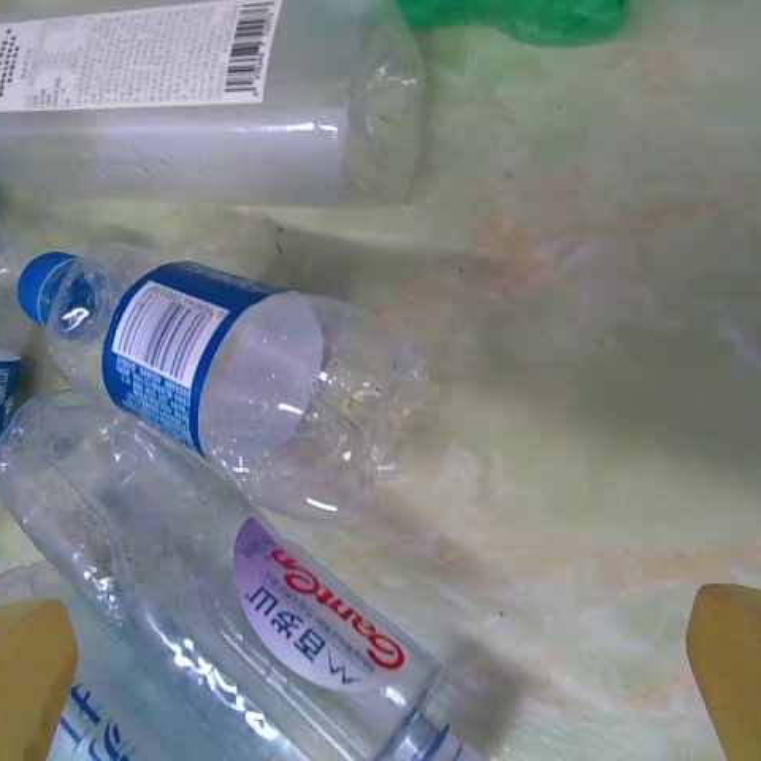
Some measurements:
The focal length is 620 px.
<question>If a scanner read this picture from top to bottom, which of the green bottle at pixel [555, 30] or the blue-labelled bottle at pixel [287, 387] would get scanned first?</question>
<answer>The green bottle</answer>
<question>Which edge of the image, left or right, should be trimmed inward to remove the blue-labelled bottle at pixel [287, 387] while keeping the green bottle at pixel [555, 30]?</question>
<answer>Left</answer>
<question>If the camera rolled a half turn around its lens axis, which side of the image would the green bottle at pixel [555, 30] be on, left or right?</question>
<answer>Left</answer>
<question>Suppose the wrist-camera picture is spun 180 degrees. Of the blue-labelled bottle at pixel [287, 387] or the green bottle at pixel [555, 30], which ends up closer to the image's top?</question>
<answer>The blue-labelled bottle</answer>
